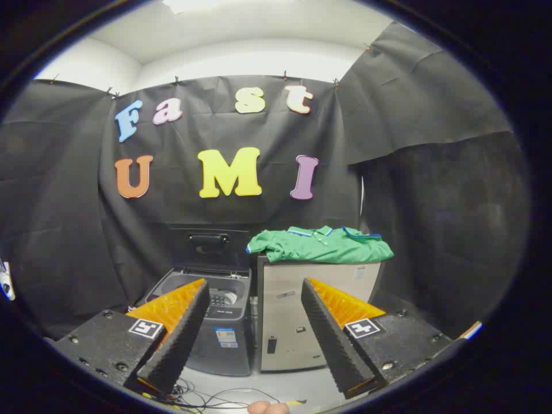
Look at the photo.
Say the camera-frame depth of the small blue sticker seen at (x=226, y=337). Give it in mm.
Approximately 410 millimetres.
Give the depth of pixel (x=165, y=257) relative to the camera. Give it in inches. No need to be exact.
Close to 41 inches.
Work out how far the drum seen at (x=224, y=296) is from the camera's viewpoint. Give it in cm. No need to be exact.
It's 69 centimetres away.
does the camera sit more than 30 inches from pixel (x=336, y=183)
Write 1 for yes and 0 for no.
1
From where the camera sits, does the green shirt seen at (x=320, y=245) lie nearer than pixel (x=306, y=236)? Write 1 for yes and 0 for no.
1
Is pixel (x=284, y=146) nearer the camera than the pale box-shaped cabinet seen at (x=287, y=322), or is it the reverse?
The pale box-shaped cabinet seen at (x=287, y=322) is nearer.
